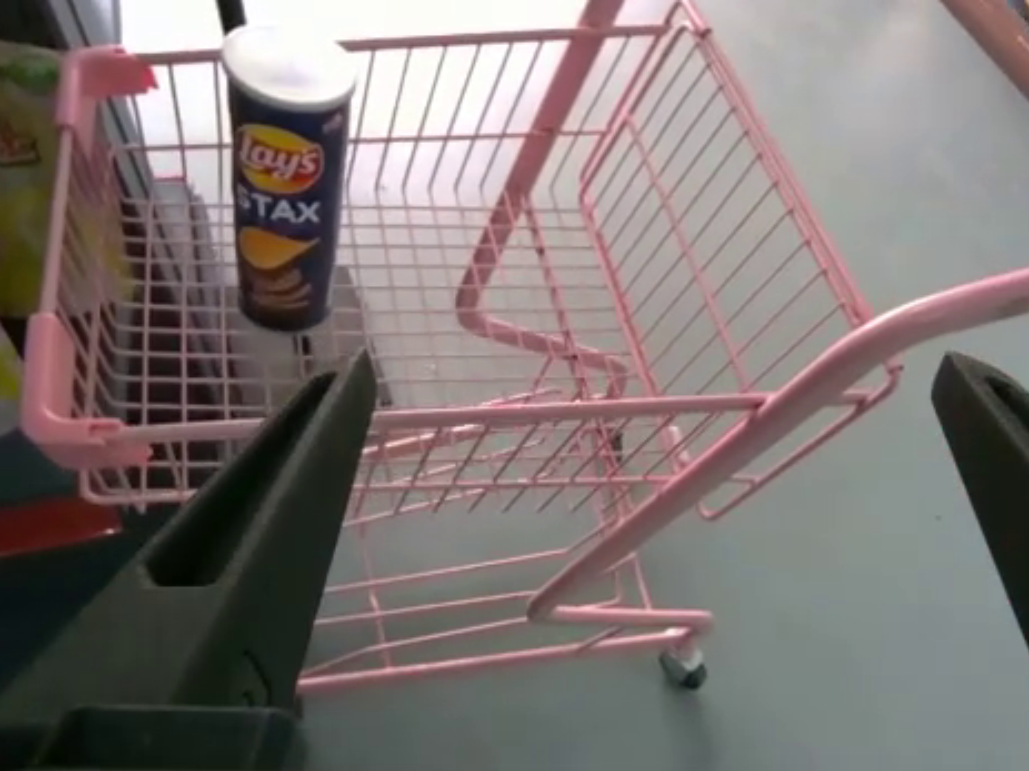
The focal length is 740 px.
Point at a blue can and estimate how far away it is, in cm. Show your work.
Location: (290, 69)
Edges: (234, 178), (343, 178)
Apparent size = 343 - 234 = 109 px
Actual size ≈ 6.0 cm
Distance = focal length * actual size / apparent size = 740 * 6.0 / 109 = 40.7 cm
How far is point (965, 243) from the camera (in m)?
1.985
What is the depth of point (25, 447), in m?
0.543
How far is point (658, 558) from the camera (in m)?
1.176
